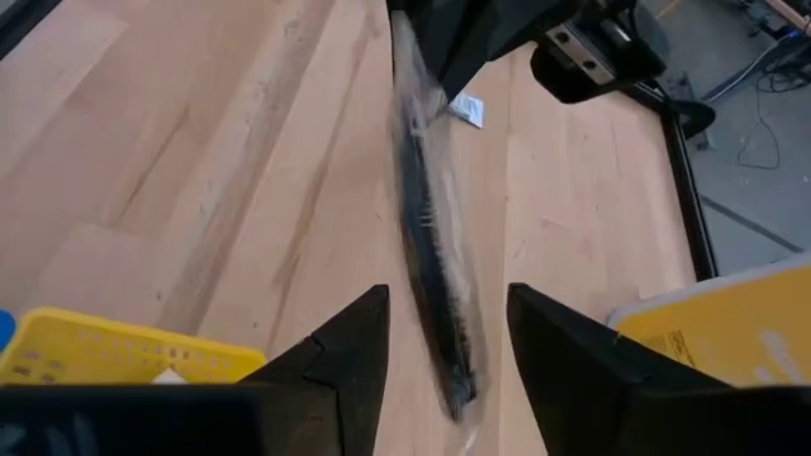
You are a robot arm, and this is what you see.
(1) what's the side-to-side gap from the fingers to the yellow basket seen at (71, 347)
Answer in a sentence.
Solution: The off-center distance of the yellow basket from the gripper centerline is 185 mm left.
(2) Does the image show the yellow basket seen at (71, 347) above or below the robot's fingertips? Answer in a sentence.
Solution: In the image, the yellow basket seen at (71, 347) is below the robot's fingertips.
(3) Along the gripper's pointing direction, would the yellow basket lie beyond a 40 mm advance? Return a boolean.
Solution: True
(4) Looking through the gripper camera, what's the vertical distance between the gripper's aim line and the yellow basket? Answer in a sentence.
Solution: For the arm to point straight at the yellow basket, its up/down shift in the gripper's own frame is 75 mm down.
